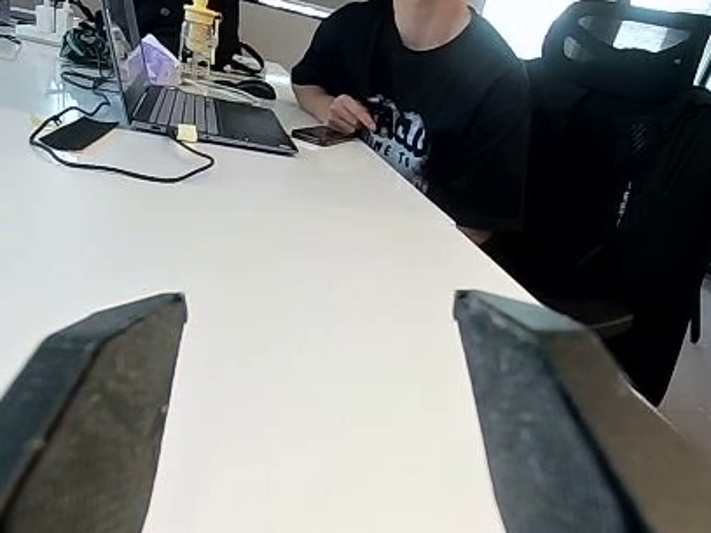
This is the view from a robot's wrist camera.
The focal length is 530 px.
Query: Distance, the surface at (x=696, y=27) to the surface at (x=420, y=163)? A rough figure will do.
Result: 50 cm.
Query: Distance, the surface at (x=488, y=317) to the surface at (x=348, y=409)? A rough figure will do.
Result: 18 cm.
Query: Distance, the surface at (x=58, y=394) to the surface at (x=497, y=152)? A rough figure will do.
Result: 90 cm.
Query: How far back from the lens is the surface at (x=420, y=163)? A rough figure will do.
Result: 92 cm.
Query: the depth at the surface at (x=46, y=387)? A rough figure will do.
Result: 6 cm.
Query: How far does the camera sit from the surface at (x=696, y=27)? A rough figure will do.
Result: 90 cm.
